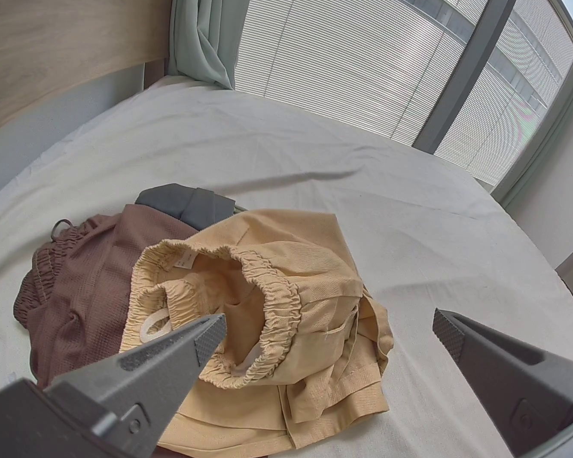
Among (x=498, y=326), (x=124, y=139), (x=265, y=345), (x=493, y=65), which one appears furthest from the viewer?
(x=493, y=65)

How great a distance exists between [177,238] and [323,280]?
0.624ft

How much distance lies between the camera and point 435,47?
2.706 feet

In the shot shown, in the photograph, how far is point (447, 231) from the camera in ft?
1.791

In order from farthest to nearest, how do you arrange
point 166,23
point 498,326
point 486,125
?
point 486,125 → point 166,23 → point 498,326

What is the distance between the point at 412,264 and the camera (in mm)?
415

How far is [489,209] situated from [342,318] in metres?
1.169

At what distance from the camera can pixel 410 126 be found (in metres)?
1.197

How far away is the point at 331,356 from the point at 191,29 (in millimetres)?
1118

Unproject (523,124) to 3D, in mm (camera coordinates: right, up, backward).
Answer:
(1817, 779, -992)

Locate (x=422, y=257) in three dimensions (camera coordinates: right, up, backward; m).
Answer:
(0.297, -0.070, -0.436)

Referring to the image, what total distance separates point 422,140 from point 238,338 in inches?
61.86

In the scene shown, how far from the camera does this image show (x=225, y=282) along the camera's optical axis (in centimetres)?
22.8

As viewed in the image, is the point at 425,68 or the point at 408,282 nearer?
the point at 408,282

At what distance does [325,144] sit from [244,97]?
0.468 meters

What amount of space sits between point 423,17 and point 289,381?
5.017 feet

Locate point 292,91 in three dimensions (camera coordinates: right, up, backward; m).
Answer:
(0.013, 0.716, -1.031)

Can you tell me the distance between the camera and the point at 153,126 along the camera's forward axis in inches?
20.15

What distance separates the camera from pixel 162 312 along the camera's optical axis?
0.184 meters

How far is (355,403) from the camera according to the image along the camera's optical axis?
7.80 inches

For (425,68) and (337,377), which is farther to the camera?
(425,68)

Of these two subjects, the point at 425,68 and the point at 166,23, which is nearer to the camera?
the point at 166,23

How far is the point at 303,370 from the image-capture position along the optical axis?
0.575ft
